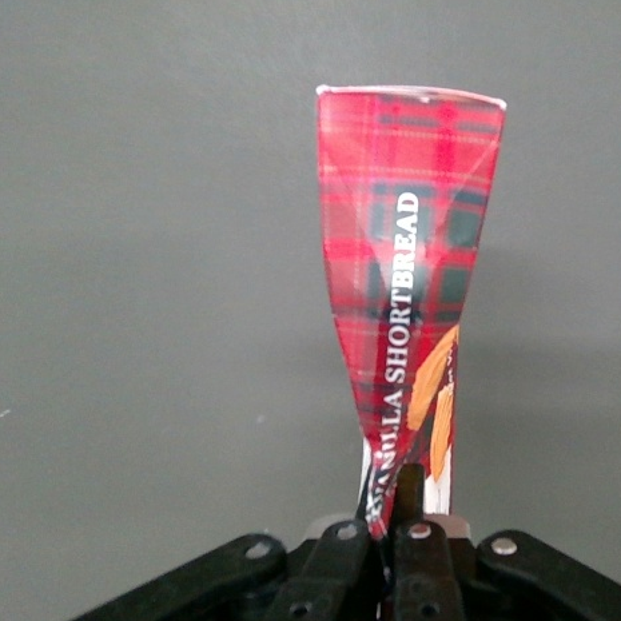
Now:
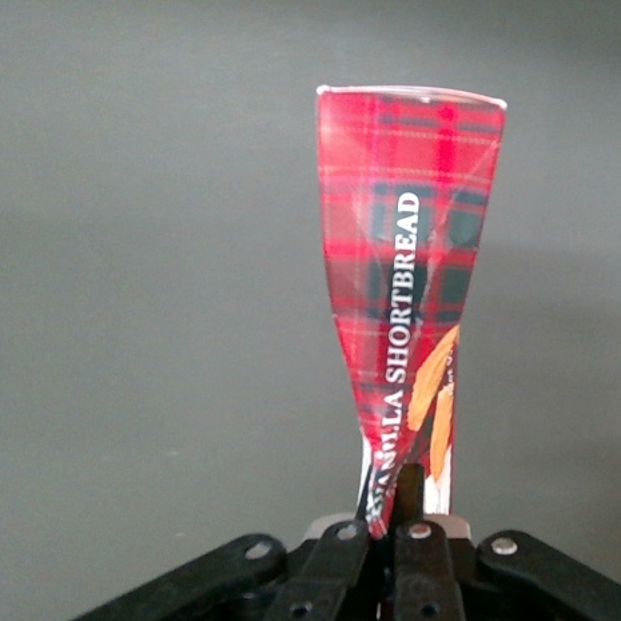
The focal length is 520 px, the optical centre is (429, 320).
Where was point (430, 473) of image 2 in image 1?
moved
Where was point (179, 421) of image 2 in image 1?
[271, 374]
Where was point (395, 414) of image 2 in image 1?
moved
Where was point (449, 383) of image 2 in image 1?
moved
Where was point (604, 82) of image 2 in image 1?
out of view
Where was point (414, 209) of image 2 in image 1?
moved
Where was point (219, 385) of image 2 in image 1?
[328, 319]
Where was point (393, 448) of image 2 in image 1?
moved
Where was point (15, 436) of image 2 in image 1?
[40, 405]
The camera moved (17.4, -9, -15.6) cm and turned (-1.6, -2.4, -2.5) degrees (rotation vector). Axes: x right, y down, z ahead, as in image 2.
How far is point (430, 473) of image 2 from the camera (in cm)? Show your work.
Same point in image 1: it moved, so can't triangulate
Estimated depth ≈ 15.7 cm
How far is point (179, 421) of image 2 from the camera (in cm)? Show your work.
Same point in image 1: (271, 374)
Lens distortion: small
Without the rotation = (271, 374) rotated by (1.6, 2.4, 2.5) degrees = (293, 352)
Shift in x = 293 - 179 = 114 px
Pixels from centre = 293 - 429 = -136 px
Depth = (focal length · move right - pixels from centre · move ahead) / shift = (520 · 17.4 - (-136) · (-15.6)) / 114 = (9048 - 2121.6) / 114 = 6926.4 / 114 = 60.8 cm
